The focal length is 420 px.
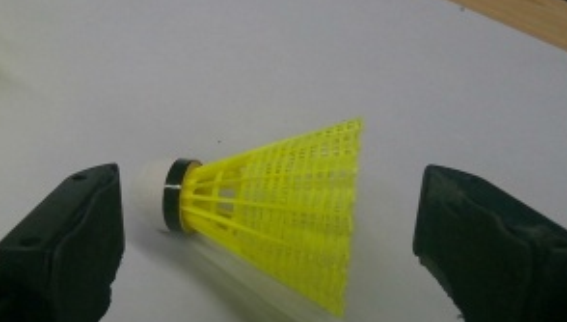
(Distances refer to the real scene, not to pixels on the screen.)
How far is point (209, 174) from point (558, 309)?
9.8 centimetres

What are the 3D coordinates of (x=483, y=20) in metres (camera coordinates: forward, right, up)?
(0.272, 0.121, 0.086)

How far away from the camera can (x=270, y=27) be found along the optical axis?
0.24 m

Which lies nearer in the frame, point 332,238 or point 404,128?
point 332,238

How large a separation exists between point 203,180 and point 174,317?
48 millimetres

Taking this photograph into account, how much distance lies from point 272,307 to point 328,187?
5.7 cm

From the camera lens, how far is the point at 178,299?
14.4cm

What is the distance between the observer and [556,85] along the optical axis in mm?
246

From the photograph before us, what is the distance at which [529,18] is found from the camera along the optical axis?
31.5 cm

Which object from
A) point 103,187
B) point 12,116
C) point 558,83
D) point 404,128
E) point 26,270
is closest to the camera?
point 26,270

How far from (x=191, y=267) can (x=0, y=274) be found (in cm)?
9.5

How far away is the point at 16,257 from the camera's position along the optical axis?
0.06m

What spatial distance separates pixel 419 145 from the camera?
8.04 inches

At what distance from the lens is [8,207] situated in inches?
5.92

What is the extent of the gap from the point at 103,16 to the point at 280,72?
0.338 feet

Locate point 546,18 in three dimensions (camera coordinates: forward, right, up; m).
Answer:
(0.319, 0.184, 0.101)

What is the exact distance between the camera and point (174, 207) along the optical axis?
13.9 centimetres

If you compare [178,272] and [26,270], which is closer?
[26,270]

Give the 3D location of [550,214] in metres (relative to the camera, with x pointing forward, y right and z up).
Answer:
(0.194, 0.113, -0.023)

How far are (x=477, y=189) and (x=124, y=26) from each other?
0.647 feet

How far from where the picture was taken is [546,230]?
0.07m

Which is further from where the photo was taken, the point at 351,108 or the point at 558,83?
the point at 558,83

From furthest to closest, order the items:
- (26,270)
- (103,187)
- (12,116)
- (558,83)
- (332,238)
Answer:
(558,83) → (12,116) → (332,238) → (103,187) → (26,270)
